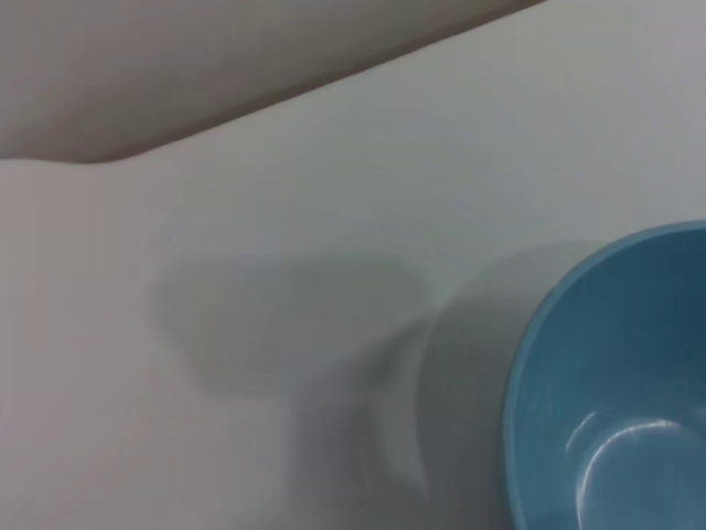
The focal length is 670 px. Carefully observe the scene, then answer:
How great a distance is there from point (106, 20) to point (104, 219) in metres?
0.08

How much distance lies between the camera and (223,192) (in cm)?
28.5

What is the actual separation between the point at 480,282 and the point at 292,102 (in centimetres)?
11.9

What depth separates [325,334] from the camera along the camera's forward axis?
26.0 centimetres

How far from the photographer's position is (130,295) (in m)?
0.26

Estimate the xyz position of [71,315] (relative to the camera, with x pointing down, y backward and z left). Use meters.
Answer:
(0.018, -0.258, 0.105)

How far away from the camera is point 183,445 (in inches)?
9.41

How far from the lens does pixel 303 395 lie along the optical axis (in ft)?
0.82

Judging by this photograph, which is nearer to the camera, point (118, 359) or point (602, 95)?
point (118, 359)

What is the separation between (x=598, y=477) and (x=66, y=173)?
23.8cm

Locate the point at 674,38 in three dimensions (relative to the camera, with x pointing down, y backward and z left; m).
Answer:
(-0.114, -0.337, -0.163)

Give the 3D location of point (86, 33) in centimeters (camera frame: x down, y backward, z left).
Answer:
(-9.0, -26.1, 10.0)

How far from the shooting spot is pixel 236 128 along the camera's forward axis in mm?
300

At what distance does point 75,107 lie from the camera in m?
0.29

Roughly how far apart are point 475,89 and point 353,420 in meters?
0.17

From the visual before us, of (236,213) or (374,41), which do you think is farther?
(374,41)

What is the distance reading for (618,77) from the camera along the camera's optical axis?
0.32 metres

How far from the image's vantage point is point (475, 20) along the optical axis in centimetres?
37.6

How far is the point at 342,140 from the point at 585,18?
14.4 centimetres

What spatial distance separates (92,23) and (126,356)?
12.7 cm
